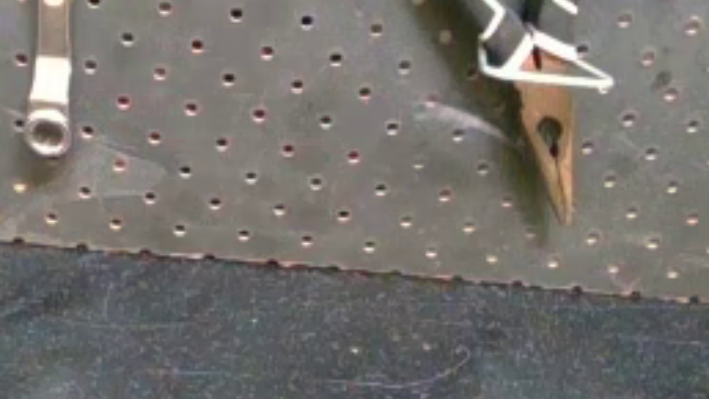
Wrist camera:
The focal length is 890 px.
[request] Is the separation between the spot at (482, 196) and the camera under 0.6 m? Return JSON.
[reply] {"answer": true}
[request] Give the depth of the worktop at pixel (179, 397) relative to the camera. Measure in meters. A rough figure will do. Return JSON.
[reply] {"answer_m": 0.30}
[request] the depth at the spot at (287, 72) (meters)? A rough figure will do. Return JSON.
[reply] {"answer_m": 0.33}
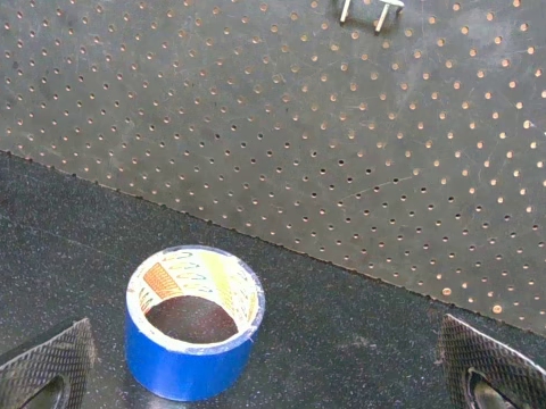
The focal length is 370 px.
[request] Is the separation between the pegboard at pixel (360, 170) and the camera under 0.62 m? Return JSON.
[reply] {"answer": true}
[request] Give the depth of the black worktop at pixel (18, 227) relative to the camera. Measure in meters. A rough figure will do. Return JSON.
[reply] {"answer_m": 0.31}
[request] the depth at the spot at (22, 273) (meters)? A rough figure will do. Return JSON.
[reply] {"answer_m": 0.27}
